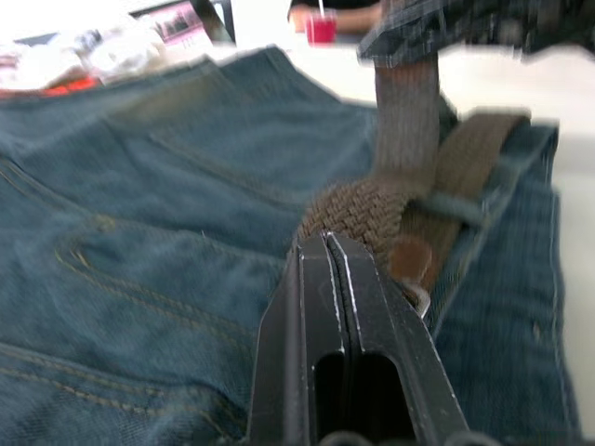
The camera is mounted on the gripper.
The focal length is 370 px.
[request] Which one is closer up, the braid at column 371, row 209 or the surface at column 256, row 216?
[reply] The braid at column 371, row 209.
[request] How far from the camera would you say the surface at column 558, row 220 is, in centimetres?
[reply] Around 17.3 cm.
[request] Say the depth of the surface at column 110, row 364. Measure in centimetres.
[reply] Around 12.2 cm.
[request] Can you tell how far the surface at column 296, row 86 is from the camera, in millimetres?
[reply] Around 353 mm.
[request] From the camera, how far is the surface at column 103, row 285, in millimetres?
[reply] Around 149 mm.
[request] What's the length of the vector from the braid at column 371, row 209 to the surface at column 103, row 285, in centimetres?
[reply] Around 11.2 cm.
